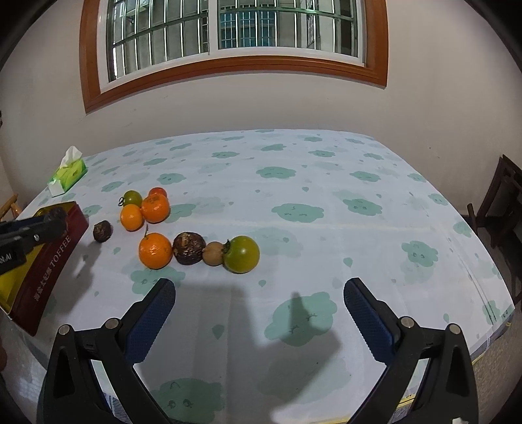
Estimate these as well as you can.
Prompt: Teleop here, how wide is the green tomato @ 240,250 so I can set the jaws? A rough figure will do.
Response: 3cm.

